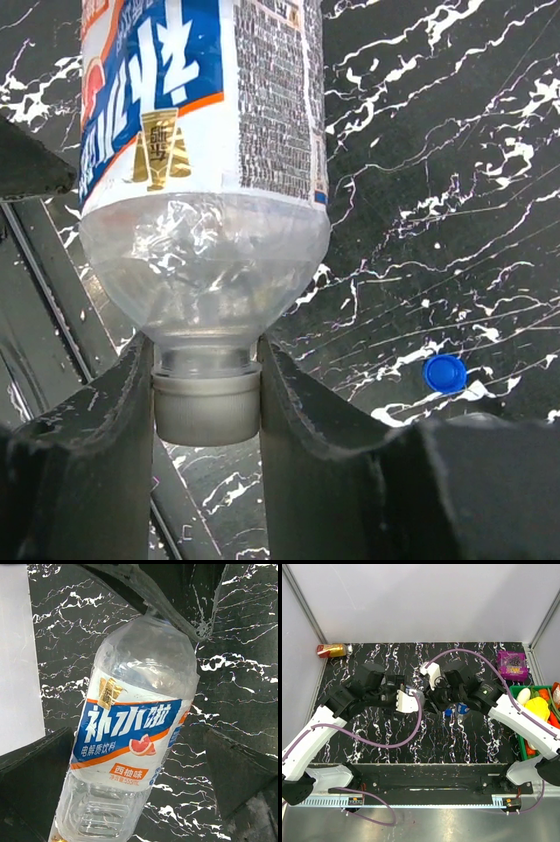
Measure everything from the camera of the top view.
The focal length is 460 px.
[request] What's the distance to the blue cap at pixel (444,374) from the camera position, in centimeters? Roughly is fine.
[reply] 37 cm
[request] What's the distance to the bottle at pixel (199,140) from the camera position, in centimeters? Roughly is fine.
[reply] 10 cm
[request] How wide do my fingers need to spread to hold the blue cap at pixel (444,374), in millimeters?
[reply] 33 mm
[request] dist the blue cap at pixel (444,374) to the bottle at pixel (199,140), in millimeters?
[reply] 345 mm
